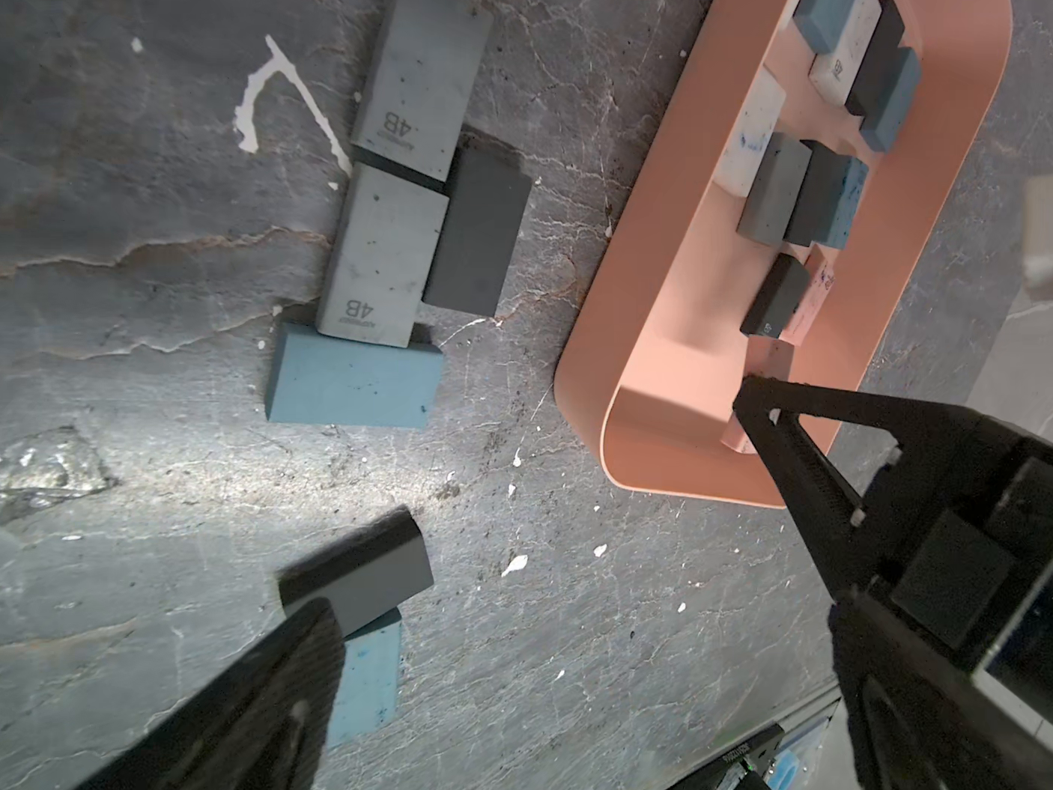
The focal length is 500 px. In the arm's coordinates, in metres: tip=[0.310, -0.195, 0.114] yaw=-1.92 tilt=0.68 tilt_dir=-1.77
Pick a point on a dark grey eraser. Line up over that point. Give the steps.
Dark grey eraser: pixel (487, 189)
Where the gripper would land: (414, 431)
Gap right in the image ≈ 0.031 m
Gap up in the image ≈ 0.068 m
Image right, in the arm's axes = (cos(yaw), sin(yaw)) = (cos(-1.92), sin(-1.92)) = (-0.342, -0.940)
Image up, in the arm's axes = (-sin(yaw), cos(yaw)) = (0.940, -0.342)
Move = gap right * image right + gap up * image up = 0.031 * (-0.342, -0.940) + 0.068 * (0.940, -0.342) = (0.053, -0.052) m
New position = tip + move = (0.310, -0.195) + (0.053, -0.052) = (0.363, -0.247) m
Distance to move = sqrt(0.053^2 + (-0.052)^2) = 0.074 m
Lined up to begin with (within 0.02 m)? 0.074 >= 0.02, so no
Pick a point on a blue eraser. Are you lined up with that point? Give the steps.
Blue eraser: pixel (338, 383)
Where the gripper would land: (414, 431)
Gap right in the image ≈ -0.019 m
Gap up in the image ≈ 0.021 m
Image right, in the arm's axes = (cos(yaw), sin(yaw)) = (cos(-1.92), sin(-1.92)) = (-0.342, -0.940)
Image up, in the arm's axes = (-sin(yaw), cos(yaw)) = (0.940, -0.342)
Move = gap right * image right + gap up * image up = -0.019 * (-0.342, -0.940) + 0.021 * (0.940, -0.342) = (0.026, 0.011) m
New position = tip + move = (0.310, -0.195) + (0.026, 0.011) = (0.336, -0.184) m
Distance to move = sqrt(0.026^2 + 0.011^2) = 0.028 m
Lined up (within 0.02 m)? 0.028 >= 0.02, so no
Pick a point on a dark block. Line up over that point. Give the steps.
Dark block: pixel (877, 68)
Where the gripper would land: (414, 431)
Gap right in the image ≈ 0.242 m
Gap up in the image ≈ 0.110 m
Image right, in the arm's axes = (cos(yaw), sin(yaw)) = (cos(-1.92), sin(-1.92)) = (-0.342, -0.940)
Image up, in the arm's axes = (-sin(yaw), cos(yaw)) = (0.940, -0.342)
Move = gap right * image right + gap up * image up = 0.242 * (-0.342, -0.940) + 0.110 * (0.940, -0.342) = (0.021, -0.265) m
New position = tip + move = (0.310, -0.195) + (0.021, -0.265) = (0.331, -0.460) m
Distance to move = sqrt(0.021^2 + (-0.265)^2) = 0.266 m
Lined up to begin with (within 0.02 m)? 0.266 >= 0.02, so no
